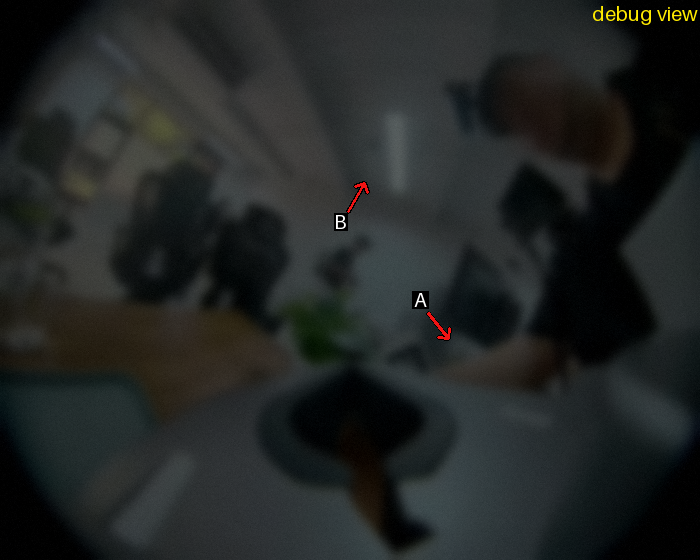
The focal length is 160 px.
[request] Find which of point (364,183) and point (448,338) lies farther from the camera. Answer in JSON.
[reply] {"result": "point (364,183)"}
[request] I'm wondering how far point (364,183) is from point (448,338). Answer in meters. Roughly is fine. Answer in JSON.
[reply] {"result_m": 3.1}
